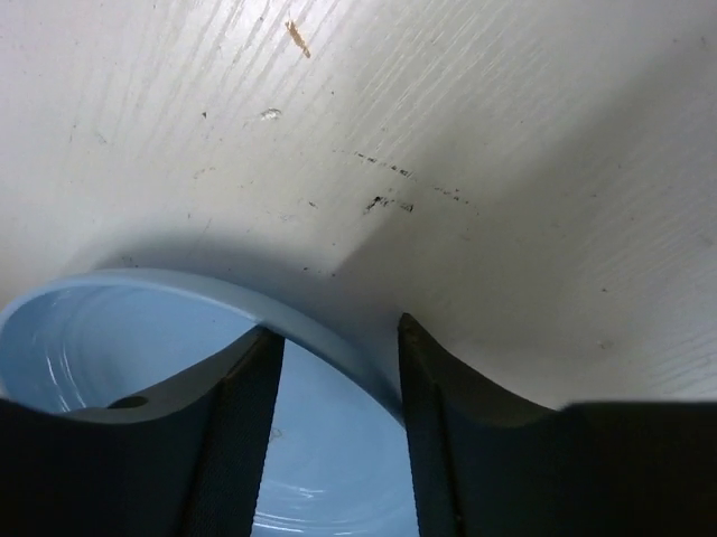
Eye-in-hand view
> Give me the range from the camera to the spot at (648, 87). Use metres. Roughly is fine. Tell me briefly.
About 0.09 m from the camera.
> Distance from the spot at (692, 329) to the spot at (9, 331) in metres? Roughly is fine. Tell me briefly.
approx 0.23 m
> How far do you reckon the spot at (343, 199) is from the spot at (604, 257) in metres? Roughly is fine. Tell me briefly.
Roughly 0.07 m.
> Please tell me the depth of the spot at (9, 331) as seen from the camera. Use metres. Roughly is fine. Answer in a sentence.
The spot at (9, 331) sits about 0.16 m away.
